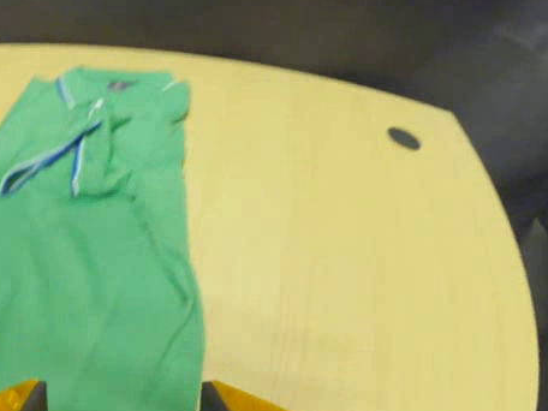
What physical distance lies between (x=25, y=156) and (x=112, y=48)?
1.275 ft

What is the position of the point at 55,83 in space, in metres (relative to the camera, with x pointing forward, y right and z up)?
(0.477, -0.308, 0.215)

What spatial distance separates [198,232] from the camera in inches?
13.09

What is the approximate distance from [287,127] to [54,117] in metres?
0.302

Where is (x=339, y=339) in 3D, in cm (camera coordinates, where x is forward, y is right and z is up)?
(28.7, 5.9, -11.5)

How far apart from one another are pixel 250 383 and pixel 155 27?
0.617 m

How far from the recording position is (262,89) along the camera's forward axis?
0.569 meters

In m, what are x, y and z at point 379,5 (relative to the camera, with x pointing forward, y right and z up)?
(0.525, 0.202, 0.348)

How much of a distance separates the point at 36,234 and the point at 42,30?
0.542 m

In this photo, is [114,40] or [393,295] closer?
[393,295]

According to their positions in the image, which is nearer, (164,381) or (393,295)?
(164,381)

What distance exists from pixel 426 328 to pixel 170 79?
19.32 inches

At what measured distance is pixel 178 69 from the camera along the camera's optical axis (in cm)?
58.1

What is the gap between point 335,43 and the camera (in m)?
0.592

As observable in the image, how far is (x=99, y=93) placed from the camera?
1.586ft

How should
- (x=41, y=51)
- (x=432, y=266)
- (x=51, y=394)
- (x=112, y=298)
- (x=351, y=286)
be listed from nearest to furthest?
(x=51, y=394) < (x=112, y=298) < (x=351, y=286) < (x=432, y=266) < (x=41, y=51)

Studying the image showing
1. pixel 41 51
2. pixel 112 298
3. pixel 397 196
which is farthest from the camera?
pixel 41 51

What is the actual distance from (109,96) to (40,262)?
315 mm

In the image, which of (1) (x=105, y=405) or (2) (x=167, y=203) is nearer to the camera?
(1) (x=105, y=405)

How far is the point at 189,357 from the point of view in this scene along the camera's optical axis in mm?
245

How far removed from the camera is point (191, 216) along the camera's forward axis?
1.130ft

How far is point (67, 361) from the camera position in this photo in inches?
8.50

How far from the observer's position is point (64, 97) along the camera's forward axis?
0.454 metres
